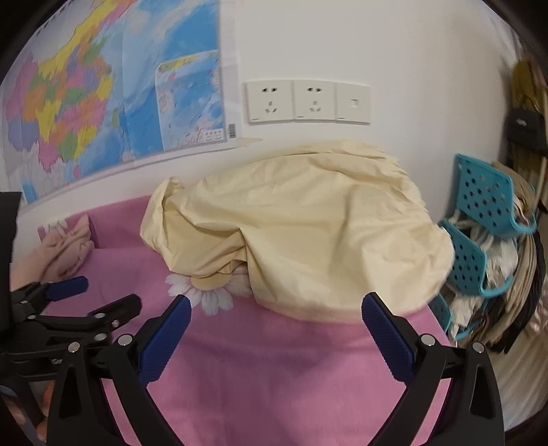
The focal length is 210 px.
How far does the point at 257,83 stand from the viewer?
320 millimetres

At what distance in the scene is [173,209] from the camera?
0.956ft

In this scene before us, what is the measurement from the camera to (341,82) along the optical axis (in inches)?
12.77

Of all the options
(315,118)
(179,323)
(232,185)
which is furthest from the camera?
(315,118)

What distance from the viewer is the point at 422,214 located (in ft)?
0.782

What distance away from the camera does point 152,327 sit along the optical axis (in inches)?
2.93

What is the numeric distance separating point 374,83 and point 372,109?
63 mm

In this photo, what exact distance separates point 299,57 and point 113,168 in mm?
469

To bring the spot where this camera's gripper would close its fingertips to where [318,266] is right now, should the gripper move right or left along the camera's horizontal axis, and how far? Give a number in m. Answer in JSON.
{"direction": "right", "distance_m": 0.046}

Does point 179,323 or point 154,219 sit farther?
point 154,219

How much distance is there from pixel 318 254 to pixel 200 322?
0.158 m

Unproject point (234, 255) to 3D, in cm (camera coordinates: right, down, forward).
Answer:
(-5.1, 2.5, 26.2)

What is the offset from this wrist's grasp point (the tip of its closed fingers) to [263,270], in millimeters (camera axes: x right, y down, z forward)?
(-13, 0, 88)

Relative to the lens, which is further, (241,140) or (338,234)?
(241,140)

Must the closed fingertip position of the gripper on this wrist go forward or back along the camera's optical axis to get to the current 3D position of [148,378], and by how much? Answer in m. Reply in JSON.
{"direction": "back", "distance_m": 0.073}

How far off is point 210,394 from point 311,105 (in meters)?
0.476

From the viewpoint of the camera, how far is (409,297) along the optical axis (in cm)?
19.3

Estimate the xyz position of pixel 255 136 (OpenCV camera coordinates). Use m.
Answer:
(-0.040, -0.199, 0.388)

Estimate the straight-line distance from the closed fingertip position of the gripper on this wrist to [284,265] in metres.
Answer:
0.090

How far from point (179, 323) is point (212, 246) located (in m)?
0.184

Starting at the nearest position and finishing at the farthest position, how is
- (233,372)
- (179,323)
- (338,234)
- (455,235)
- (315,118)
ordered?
(179,323), (233,372), (338,234), (315,118), (455,235)

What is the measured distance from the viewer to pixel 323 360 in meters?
0.178

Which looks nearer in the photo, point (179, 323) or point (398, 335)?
point (398, 335)

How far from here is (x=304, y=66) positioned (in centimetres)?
30.4

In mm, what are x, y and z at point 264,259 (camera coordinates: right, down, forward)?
(-11, 25, 219)

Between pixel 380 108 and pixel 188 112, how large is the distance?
1.321 ft

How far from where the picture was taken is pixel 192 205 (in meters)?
0.281
